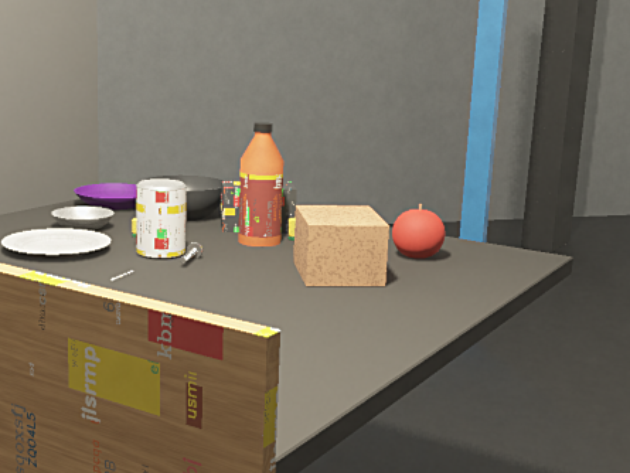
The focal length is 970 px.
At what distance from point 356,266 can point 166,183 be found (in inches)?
12.64

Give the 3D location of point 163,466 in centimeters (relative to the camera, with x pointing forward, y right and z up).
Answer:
(83.6, -13.1, -20.0)

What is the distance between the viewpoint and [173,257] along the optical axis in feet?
4.736

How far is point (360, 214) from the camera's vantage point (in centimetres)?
139.8

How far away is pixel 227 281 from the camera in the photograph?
52.98 inches

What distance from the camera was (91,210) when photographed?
1652 millimetres

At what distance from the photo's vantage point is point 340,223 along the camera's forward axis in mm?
1336

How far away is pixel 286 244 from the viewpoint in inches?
61.87

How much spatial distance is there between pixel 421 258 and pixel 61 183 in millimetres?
845

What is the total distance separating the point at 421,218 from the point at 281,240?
0.247 metres

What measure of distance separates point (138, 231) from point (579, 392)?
5.600 feet

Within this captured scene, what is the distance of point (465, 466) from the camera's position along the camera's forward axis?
226.3cm

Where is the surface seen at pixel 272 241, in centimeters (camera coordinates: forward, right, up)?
(155.3, -6.8, -0.8)

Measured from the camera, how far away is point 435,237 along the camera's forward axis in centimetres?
148.5

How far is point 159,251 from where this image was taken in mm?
1433

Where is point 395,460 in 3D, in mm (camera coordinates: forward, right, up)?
(2273, 188, -524)
